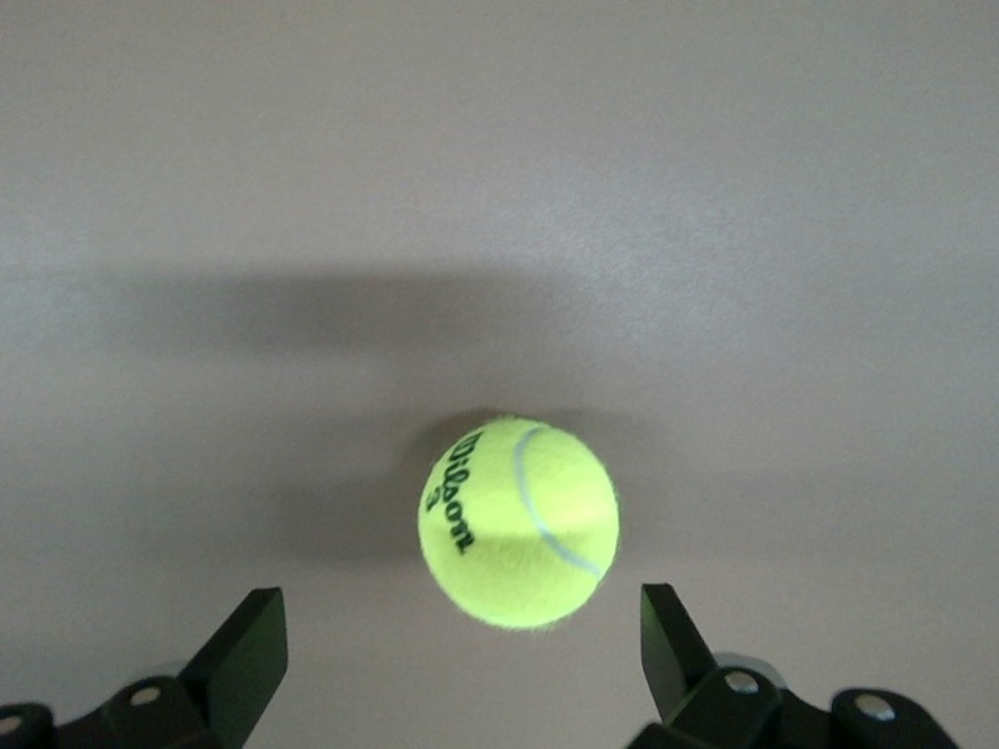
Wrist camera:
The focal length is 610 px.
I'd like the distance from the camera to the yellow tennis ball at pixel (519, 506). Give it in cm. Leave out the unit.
18.2
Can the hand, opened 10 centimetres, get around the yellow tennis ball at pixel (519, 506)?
Yes.
